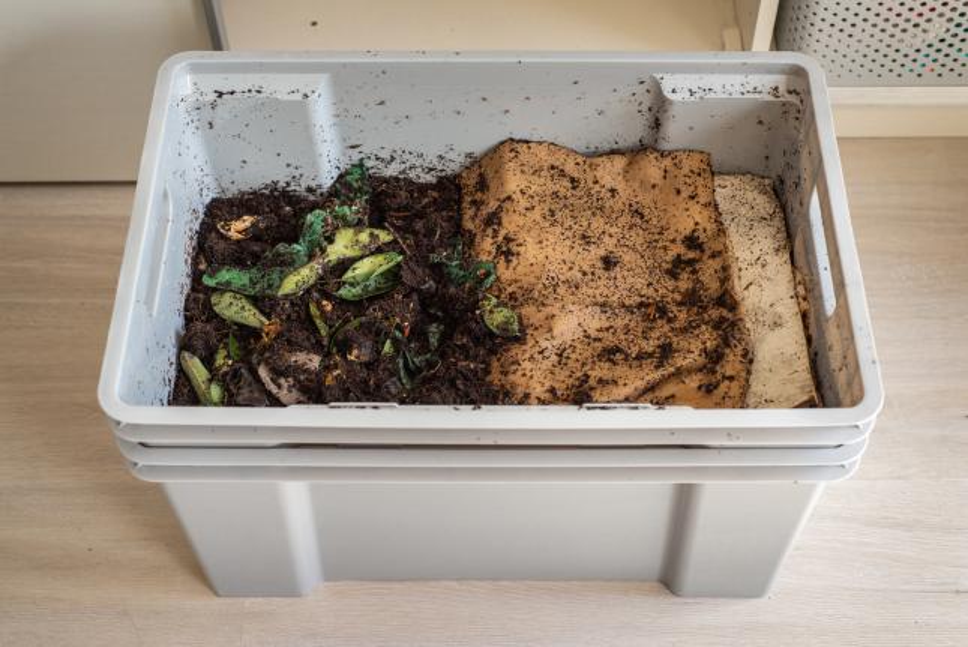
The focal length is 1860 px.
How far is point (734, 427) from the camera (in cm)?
138.4
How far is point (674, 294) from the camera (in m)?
1.613
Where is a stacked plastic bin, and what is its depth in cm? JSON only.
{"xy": [484, 455], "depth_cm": 143.1}
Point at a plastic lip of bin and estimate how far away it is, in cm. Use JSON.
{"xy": [447, 107], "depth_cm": 166.0}
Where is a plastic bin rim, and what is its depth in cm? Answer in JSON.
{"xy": [488, 412], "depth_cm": 139.7}
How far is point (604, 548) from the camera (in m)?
1.560
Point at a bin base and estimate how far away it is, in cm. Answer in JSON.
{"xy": [488, 532], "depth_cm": 153.7}
